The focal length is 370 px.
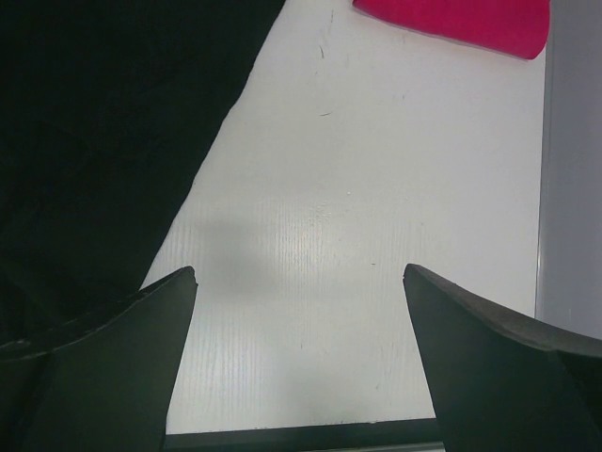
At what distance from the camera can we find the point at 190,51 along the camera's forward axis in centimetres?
36.6

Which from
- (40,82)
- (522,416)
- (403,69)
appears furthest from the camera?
(403,69)

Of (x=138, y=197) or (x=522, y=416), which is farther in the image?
(x=138, y=197)

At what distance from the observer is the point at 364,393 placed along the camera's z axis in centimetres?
41.3

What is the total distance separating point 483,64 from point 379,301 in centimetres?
31.3

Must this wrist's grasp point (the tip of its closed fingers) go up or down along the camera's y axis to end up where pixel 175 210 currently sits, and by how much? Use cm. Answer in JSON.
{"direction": "up", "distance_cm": 3.8}

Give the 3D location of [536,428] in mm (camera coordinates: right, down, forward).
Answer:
(45, 38, 69)

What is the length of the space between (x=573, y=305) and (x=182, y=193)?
0.476 metres

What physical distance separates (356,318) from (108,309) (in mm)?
341

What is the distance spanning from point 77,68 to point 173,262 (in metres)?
0.205

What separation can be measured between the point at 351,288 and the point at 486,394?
326 millimetres

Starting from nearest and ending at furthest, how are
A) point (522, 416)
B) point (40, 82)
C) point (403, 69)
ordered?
1. point (522, 416)
2. point (40, 82)
3. point (403, 69)

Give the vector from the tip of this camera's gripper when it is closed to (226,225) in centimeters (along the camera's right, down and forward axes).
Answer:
(-7.8, -2.3, 23.4)

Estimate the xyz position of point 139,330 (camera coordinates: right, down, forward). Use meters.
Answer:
(-0.044, 0.027, 0.099)

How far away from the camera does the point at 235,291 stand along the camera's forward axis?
38.5cm

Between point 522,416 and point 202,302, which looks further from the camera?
point 202,302

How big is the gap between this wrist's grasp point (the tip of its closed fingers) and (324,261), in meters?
0.256

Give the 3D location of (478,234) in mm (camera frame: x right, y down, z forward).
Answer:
(213, 4, 441)

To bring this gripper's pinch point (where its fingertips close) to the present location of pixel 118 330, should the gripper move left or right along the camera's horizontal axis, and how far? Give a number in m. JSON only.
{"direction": "left", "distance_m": 0.043}

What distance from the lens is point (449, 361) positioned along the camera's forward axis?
106 mm

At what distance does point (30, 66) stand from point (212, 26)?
17.2 centimetres

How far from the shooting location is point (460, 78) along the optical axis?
0.435m

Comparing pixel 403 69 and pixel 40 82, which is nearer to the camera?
pixel 40 82

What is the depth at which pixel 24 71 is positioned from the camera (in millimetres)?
335

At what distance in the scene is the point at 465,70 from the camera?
0.436 metres

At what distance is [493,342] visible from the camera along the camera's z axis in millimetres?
81

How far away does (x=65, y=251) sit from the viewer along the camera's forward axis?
0.338 m
